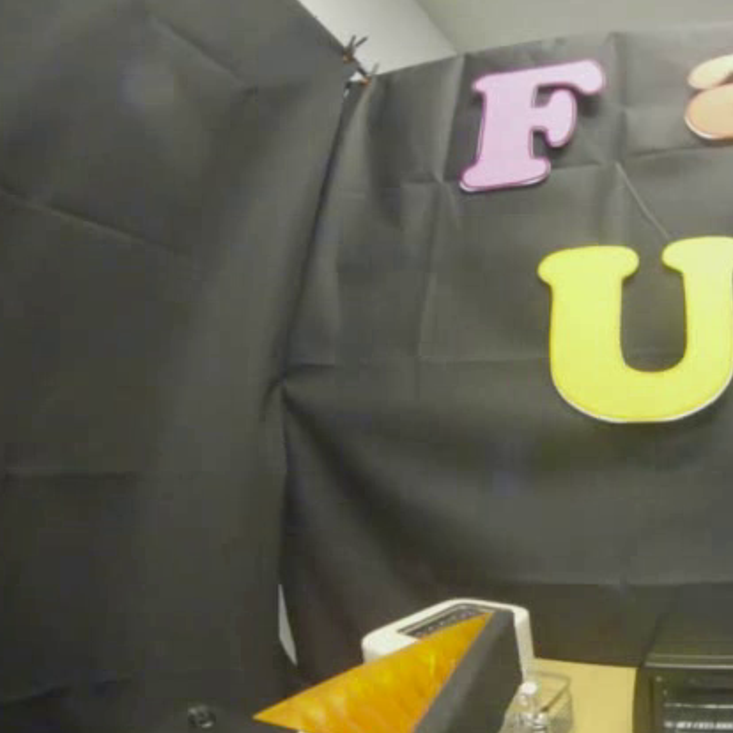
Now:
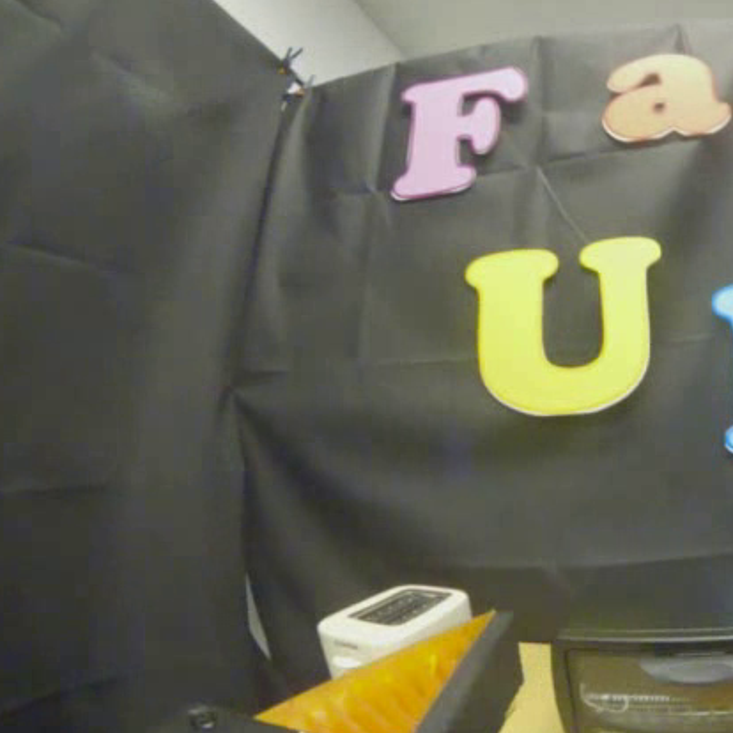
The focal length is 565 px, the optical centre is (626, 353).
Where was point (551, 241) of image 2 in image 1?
[631, 238]
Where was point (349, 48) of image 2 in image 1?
[409, 43]
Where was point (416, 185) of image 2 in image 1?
[487, 176]
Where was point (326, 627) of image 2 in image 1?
[371, 642]
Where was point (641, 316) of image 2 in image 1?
[727, 319]
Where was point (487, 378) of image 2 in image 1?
[559, 379]
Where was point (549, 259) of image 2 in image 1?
[629, 257]
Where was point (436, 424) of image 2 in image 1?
[500, 427]
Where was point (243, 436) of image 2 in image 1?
[287, 431]
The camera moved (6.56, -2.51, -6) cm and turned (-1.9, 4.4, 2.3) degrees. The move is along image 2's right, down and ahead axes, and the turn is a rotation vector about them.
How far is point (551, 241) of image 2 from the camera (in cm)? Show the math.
In image 1: (631, 238)
Lens distortion: too large to triangulate
Depth: about 105.7 cm
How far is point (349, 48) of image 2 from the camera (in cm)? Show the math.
In image 1: (409, 43)
Lens distortion: too large to triangulate
Depth: about 222.0 cm
